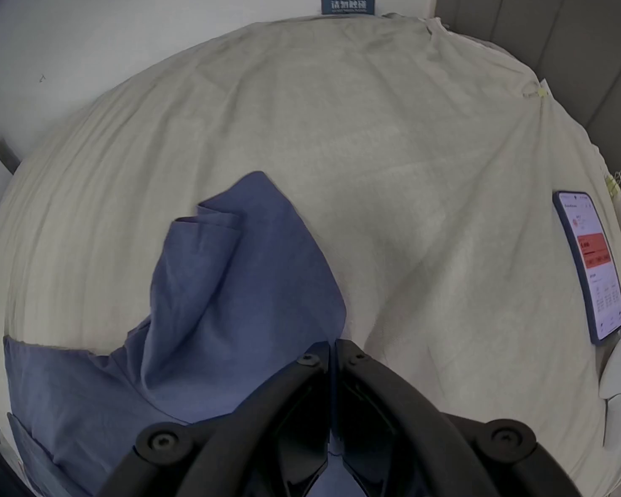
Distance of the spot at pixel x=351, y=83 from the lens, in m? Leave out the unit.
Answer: 0.259
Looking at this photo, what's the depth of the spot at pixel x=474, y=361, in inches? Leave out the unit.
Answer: 4.9
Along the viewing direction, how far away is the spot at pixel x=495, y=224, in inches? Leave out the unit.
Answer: 6.1
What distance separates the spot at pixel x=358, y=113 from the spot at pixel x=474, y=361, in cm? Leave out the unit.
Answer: 25.4
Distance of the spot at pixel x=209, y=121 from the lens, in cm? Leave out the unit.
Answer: 25.8
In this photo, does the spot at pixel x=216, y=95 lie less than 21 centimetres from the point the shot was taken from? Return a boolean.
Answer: false
